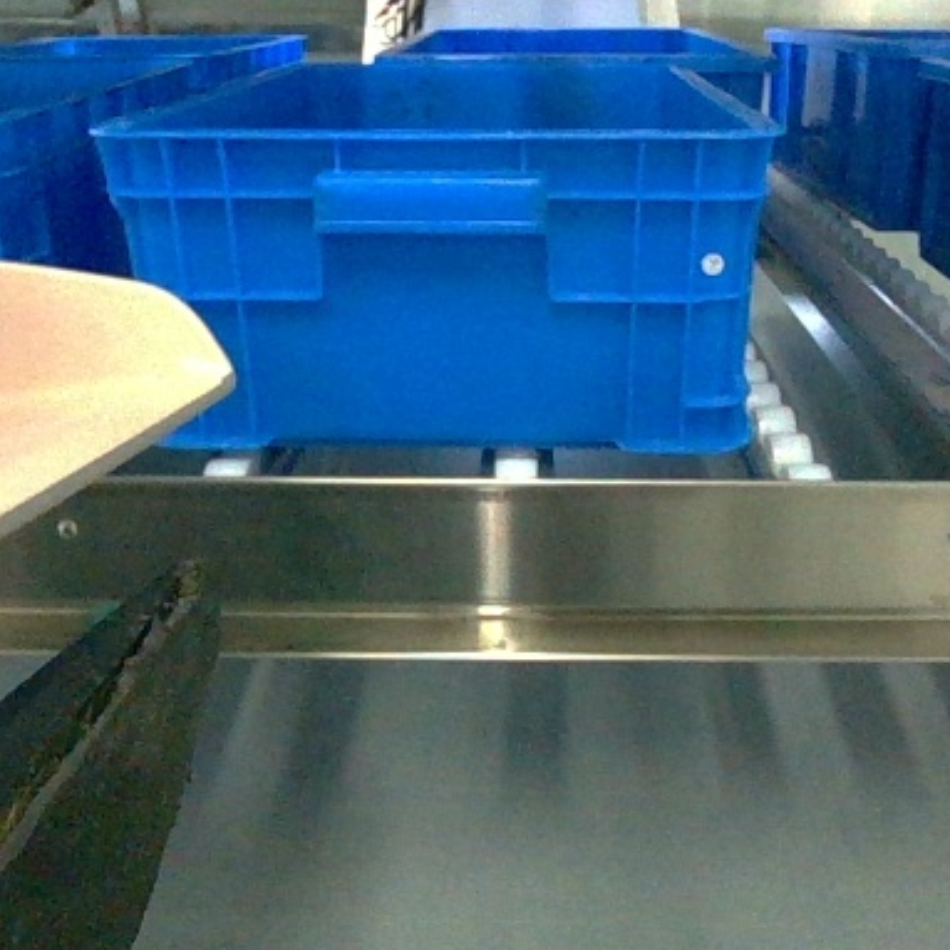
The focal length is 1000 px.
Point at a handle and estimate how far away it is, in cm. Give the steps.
Position in the image: (353, 204)
Edge pixels: (316, 204), (544, 204)
Span in pixels = 544 − 316 = 228 px
Physical span ≈ 10.2 cm
Depth = focal length × physical span / span in pixels = 1000 × 10.2 / 228 = 44.7 cm
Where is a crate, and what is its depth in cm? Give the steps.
Position in the image: (430, 254)
Edge pixels: (132, 256), (752, 256)
Span in pixels = 752 − 132 = 620 px
Physical span ≈ 29.4 cm
Depth = focal length × physical span / span in pixels = 1000 × 29.4 / 620 = 47.4 cm
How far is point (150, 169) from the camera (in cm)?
45.4
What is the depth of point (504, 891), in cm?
67.9
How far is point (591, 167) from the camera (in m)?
0.448
